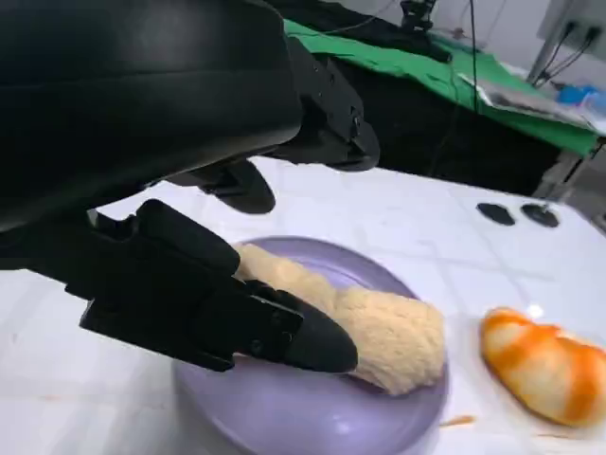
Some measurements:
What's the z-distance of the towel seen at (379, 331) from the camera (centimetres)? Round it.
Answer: 24 cm.
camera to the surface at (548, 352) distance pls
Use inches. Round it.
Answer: 11 in.
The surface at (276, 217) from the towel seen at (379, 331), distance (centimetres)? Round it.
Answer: 21 cm.
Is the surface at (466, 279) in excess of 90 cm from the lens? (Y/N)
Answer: N.
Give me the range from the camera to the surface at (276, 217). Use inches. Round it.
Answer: 16 in.
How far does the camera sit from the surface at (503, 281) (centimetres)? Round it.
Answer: 41 cm.
